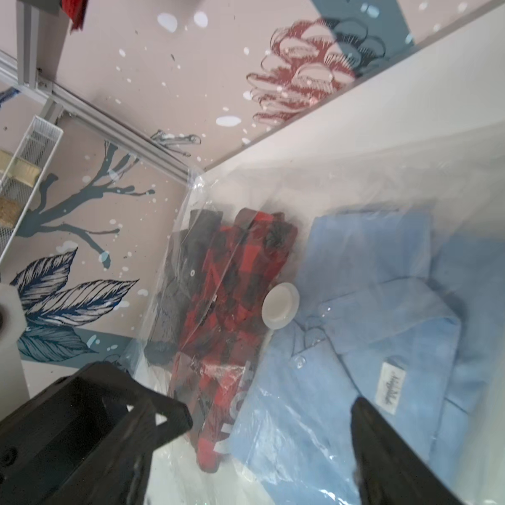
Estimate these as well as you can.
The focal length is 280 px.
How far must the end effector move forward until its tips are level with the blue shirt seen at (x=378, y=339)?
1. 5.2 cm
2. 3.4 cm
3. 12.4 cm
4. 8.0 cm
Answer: 3. 12.4 cm
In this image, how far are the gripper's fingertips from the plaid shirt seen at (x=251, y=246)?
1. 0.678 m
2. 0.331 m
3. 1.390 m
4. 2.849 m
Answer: 2. 0.331 m
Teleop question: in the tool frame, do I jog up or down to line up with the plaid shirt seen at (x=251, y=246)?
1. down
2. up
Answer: 1. down
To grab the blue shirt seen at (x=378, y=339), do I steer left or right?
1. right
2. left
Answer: 1. right
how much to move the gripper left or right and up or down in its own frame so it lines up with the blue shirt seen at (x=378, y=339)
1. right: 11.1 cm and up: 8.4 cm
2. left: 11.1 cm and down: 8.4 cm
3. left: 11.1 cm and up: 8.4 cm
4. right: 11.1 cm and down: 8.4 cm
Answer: 4. right: 11.1 cm and down: 8.4 cm
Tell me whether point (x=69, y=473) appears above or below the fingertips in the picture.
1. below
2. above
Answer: 1. below
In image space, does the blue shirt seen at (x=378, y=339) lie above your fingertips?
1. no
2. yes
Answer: 2. yes
